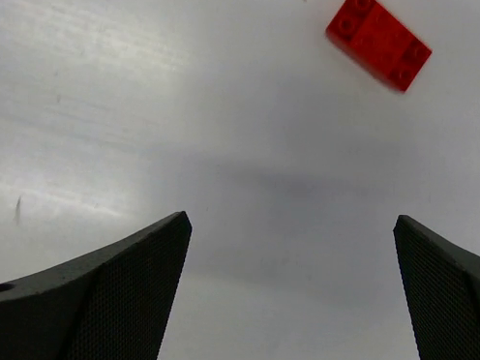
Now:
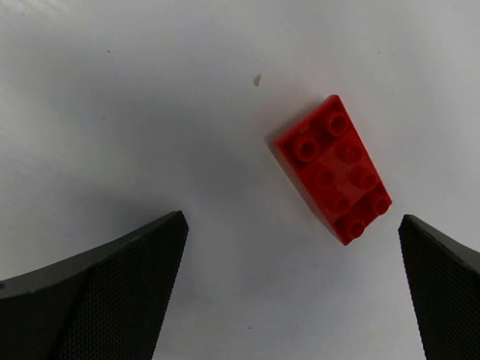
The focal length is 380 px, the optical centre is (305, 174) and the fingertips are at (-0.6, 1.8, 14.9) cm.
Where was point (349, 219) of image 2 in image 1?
[398, 68]
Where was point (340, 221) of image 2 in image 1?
[392, 73]
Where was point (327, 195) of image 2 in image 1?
[374, 55]
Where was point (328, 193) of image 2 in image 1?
[375, 53]
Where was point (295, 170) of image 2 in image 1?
[346, 44]
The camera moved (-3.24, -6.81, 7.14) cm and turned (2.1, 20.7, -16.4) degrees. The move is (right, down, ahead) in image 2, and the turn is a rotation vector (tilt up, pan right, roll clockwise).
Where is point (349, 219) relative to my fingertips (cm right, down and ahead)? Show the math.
Same point in image 1: (398, 68)
Lens distortion: small
Corrected for the turn = (398, 68) rotated by (-2.1, -20.7, 16.4) degrees = (283, 96)
Shift in y = 96 - 219 = -123 px
Pixels from centre = 96 - 174 = -78 px
Depth = (focal length * move down - pixels from centre * move ahead) / shift = (380 * (-6.81) - (-78) * 7.14) / (-123) = (-2587.8 - (-556.92)) / (-123) = -2030.88 / (-123) = 16.5 cm
Right of the camera = (x - centre x) * depth / focal length = (349 - 305) * 16.5 / 380 = 1.9 cm
Down from the camera = (y - centre y) * depth / focal length = (219 - 174) * 16.5 / 380 = 2.0 cm
From the fingertips = (right, down, depth) - fingertips = (1.9, 2.0, 16.5) - (-0.6, 1.8, 14.9) = (2.5, 0.2, 1.6) cm
Is that point where the fingertips would close? maybe
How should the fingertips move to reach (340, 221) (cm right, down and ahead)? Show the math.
Same point in image 1: (392, 73)
Lens distortion: small
Corrected for the turn = (392, 73) rotated by (-2.1, -20.7, 16.4) degrees = (277, 99)
Shift in y = 99 - 221 = -122 px
Pixels from centre = 99 - 174 = -75 px
Depth = (focal length * move down - pixels from centre * move ahead) / shift = (380 * (-6.81) - (-75) * 7.14) / (-122) = (-2587.8 - (-535.5)) / (-122) = -2052.3 / (-122) = 16.8 cm
Right of the camera = (x - centre x) * depth / focal length = (340 - 305) * 16.8 / 380 = 1.5 cm
Down from the camera = (y - centre y) * depth / focal length = (221 - 174) * 16.8 / 380 = 2.1 cm
From the fingertips = (right, down, depth) - fingertips = (1.5, 2.1, 16.8) - (-0.6, 1.8, 14.9) = (2.1, 0.3, 1.9) cm
Is that point where the fingertips would close? maybe
